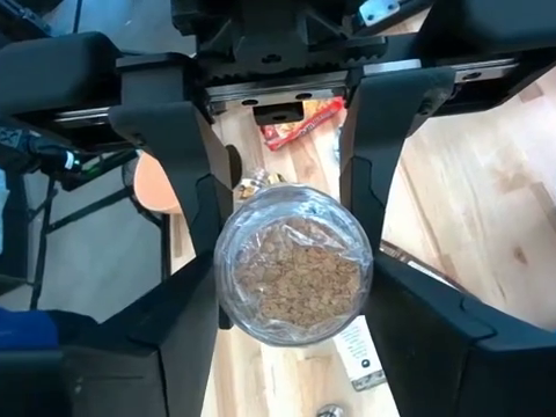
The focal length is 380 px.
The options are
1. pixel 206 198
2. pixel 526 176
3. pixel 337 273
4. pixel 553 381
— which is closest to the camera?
pixel 553 381

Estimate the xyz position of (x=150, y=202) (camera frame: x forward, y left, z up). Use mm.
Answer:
(566, 195, 10)

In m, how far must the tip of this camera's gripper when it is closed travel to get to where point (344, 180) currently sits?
0.04

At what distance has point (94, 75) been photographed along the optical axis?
11.5cm

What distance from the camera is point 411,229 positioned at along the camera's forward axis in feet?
1.46

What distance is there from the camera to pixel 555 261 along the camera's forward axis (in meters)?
0.37

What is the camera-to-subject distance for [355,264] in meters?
0.09

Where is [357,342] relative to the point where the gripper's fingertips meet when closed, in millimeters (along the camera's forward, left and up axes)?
(277, -74, -118)

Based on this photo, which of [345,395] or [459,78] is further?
[345,395]

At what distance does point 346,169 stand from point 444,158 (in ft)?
1.23

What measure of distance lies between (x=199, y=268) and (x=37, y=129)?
90 millimetres

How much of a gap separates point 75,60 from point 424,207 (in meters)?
0.41

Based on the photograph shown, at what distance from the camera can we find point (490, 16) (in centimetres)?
10.5

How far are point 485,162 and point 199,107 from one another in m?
0.40

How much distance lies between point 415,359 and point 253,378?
0.43 metres

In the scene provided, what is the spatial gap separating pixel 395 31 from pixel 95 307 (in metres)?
1.84

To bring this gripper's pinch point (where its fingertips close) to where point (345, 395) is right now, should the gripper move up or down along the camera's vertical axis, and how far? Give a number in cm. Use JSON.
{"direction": "down", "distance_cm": 18.5}

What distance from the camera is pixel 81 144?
153mm

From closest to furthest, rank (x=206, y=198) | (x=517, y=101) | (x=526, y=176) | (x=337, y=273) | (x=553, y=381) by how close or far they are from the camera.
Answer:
1. (x=553, y=381)
2. (x=337, y=273)
3. (x=206, y=198)
4. (x=526, y=176)
5. (x=517, y=101)

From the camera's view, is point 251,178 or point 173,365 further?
point 251,178

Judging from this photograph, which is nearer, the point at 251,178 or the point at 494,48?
the point at 494,48

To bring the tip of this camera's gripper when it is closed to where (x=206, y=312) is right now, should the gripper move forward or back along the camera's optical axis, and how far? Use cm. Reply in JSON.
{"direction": "back", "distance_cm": 2.4}

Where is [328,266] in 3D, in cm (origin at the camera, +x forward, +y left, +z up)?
(8.9, -1.2, -1.4)

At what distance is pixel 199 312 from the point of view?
0.08m

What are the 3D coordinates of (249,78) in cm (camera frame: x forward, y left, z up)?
(13.1, 1.0, 4.5)

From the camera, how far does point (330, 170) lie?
521mm

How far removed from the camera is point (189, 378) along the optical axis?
0.07 m
